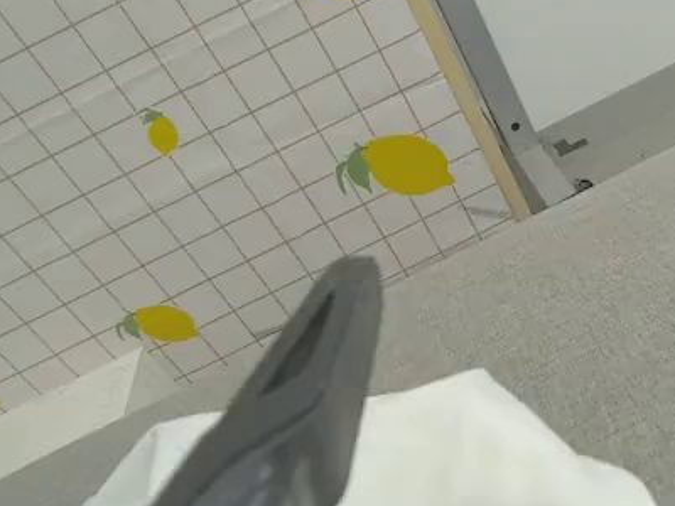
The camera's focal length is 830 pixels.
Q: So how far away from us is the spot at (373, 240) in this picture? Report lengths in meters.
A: It's roughly 0.960 m from the lens.
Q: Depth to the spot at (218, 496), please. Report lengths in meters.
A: Looks like 0.077 m.
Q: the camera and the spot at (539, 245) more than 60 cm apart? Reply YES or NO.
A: NO.
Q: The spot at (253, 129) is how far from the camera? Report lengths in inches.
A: 35.0 in from the camera.
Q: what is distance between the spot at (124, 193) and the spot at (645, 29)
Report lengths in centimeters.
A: approx 66.3 cm
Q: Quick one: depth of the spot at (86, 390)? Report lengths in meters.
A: The spot at (86, 390) sits about 1.014 m away.
